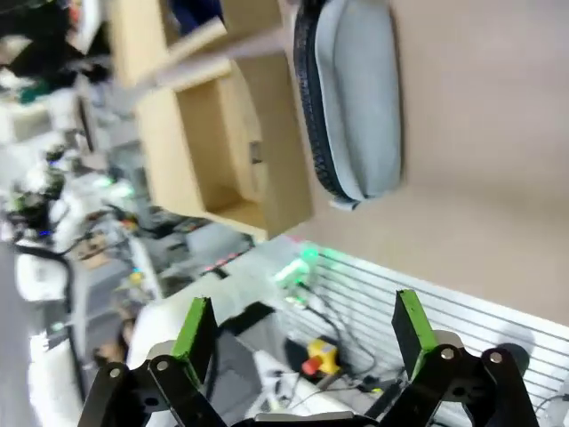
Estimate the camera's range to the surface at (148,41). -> Maybe 46.6cm.
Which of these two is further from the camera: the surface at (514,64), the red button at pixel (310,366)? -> The red button at pixel (310,366) sits farther back.
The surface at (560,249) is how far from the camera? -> Estimated at 21.9cm.
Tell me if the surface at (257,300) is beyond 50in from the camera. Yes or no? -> No.
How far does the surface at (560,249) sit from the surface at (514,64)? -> That's roughly 16.9cm.
